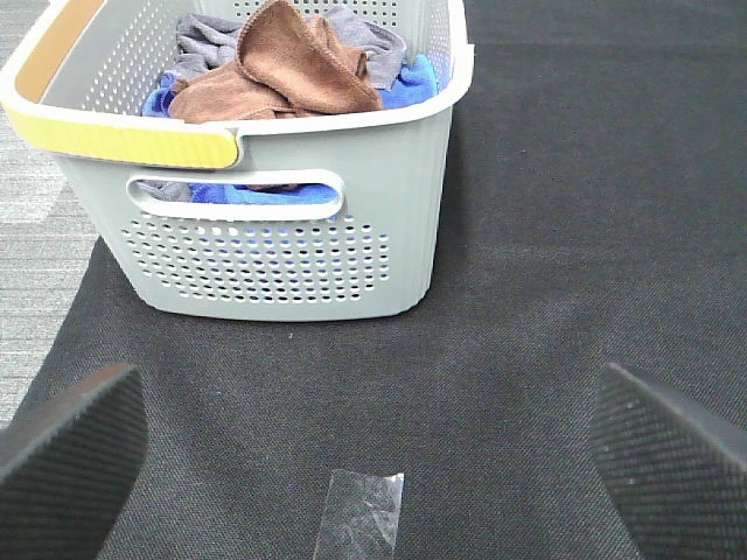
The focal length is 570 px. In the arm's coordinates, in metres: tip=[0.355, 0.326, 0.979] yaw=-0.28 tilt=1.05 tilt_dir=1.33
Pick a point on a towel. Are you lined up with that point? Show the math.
Towel: at (292, 70)
Going straight down, the gripper lands: below the picture
Offset right in the picture ≈ -0.065 m
Offset up in the picture ≈ 0.331 m
Picture right, in the arm's axes = (cos(yaw), sin(yaw)) = (cos(-0.28), sin(-0.28)) = (0.961, -0.276)
Picture up, in the arm's axes = (-sin(yaw), cos(yaw)) = (0.276, 0.961)
Move = offset right * picture right + offset up * picture up = -0.065 * (0.961, -0.276) + 0.331 * (0.276, 0.961) = (0.029, 0.336) m
Goal = tip + move = (0.355, 0.326) + (0.029, 0.336) = (0.384, 0.662) m
Length of the move = sqrt(0.029^2 + 0.336^2) = 0.337 m
Lined up (within 0.02 m)? 0.337 >= 0.02, so no
